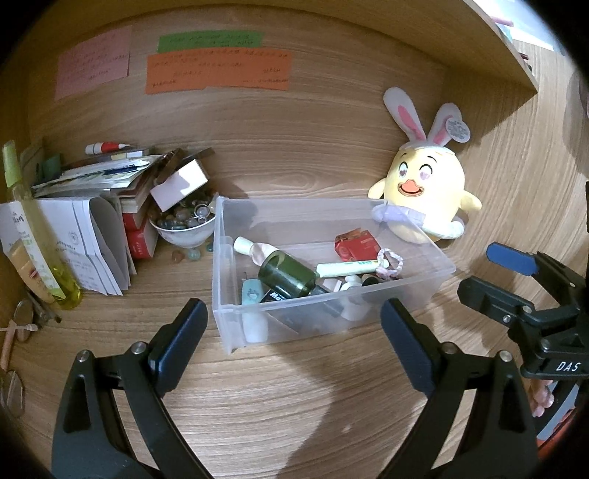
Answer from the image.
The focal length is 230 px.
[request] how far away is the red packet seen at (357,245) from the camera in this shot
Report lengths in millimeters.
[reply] 304 millimeters
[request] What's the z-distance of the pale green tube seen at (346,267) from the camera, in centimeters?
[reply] 25.5 centimeters
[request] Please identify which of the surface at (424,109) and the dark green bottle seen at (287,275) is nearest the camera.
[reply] the dark green bottle seen at (287,275)
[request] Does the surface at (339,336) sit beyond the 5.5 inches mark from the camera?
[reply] yes
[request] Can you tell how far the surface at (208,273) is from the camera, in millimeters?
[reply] 271 millimeters
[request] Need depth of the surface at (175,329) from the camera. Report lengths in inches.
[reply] 3.1 inches
